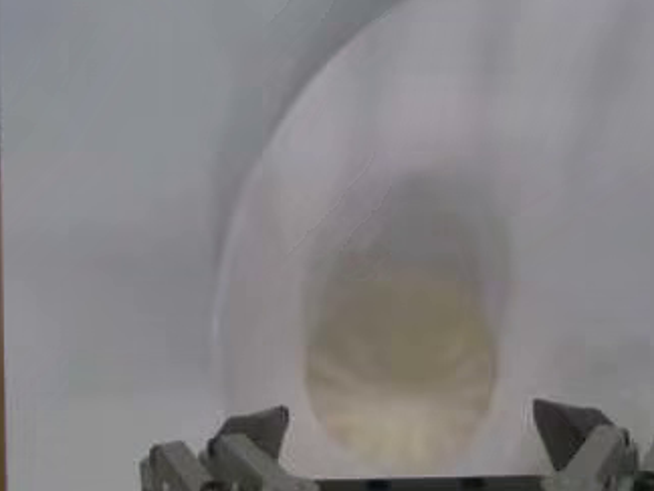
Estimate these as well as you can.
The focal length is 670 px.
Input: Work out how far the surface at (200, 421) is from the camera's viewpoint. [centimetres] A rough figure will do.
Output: 30
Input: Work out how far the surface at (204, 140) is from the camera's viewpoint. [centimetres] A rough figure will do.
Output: 29
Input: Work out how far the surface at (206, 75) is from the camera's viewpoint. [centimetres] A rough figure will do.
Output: 29
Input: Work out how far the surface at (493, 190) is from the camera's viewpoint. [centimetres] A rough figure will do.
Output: 28
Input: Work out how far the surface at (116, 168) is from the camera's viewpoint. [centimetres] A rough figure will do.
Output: 30
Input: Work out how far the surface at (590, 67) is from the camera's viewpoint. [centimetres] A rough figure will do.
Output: 27
